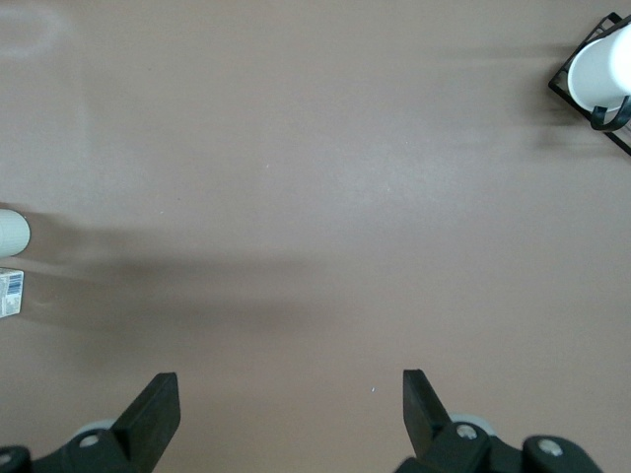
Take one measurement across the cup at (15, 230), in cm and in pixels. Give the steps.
Real size ~ 6.7 cm
Opposite edges: (15, 212), (15, 254)
Size in pixels = 254 - 212 = 42 px
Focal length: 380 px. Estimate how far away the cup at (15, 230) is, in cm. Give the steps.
Distance = focal length * real size / size in pixels = 380 * 6.7 / 42 = 60.6 cm
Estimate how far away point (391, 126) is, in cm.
58.5
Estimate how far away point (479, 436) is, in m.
0.102
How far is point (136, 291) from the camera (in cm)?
61.9
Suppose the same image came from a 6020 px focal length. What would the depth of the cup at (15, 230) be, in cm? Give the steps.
Distance = focal length * real size / size in pixels = 6020 * 6.7 / 42 = 960.3 cm
